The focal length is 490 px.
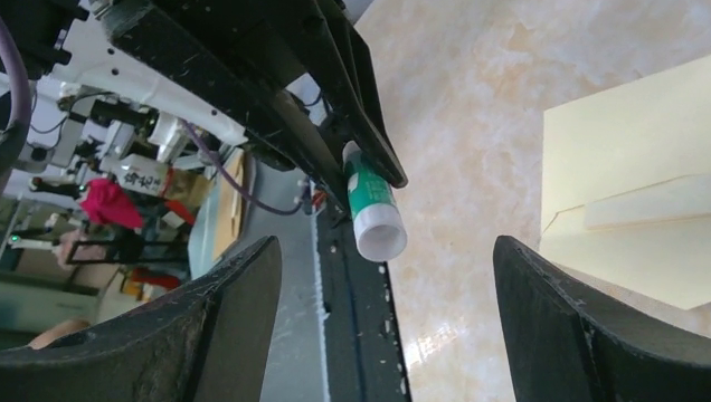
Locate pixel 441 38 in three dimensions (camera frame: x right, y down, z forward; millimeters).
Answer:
(103, -195, 564)

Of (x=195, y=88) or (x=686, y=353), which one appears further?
(x=195, y=88)

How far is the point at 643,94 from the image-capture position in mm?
327

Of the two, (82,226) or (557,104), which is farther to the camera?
(82,226)

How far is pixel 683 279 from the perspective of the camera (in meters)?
0.27

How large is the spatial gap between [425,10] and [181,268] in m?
3.50

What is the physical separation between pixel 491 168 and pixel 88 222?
337.3cm

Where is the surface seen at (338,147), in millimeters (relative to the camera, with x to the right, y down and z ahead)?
(-8, -26, 241)

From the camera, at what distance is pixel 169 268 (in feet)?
12.30

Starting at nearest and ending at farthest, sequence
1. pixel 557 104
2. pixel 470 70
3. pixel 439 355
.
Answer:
pixel 557 104 < pixel 439 355 < pixel 470 70

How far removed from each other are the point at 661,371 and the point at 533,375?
5.6 cm

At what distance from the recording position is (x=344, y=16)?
21.6 centimetres

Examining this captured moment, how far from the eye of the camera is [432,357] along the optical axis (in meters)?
0.43

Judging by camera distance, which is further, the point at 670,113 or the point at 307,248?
the point at 307,248

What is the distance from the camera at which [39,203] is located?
3.28m

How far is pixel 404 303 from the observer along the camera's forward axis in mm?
486

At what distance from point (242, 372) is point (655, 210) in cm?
28.8

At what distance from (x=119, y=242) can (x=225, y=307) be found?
3.47 m

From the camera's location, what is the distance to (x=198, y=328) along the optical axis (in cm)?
8.9

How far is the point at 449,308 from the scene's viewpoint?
431 mm

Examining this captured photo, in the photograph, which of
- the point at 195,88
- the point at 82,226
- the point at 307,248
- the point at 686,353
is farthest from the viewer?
the point at 82,226

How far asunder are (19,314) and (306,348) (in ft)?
17.88

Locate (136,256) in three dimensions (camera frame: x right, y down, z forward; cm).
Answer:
(-142.7, 35.9, 334.0)
